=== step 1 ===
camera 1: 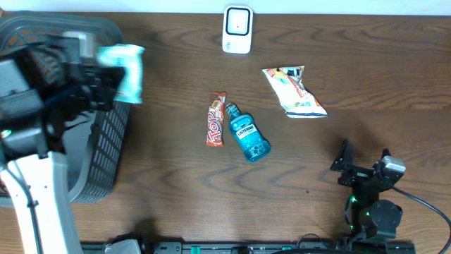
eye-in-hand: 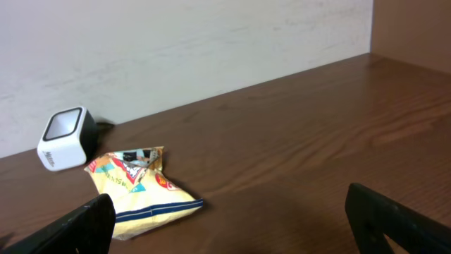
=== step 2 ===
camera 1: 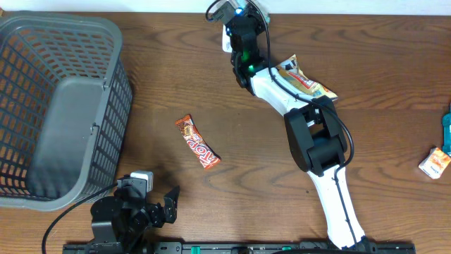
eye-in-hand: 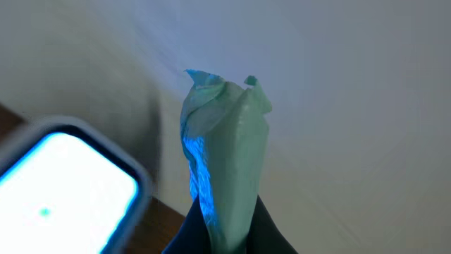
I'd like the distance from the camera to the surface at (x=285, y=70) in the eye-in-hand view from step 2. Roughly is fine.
Roughly 163mm.

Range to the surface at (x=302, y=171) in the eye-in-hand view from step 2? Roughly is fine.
Roughly 223mm.

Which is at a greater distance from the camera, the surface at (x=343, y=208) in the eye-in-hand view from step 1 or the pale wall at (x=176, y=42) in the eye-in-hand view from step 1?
The pale wall at (x=176, y=42) in the eye-in-hand view from step 1.

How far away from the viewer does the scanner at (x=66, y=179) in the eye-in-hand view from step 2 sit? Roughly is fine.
Roughly 130mm.

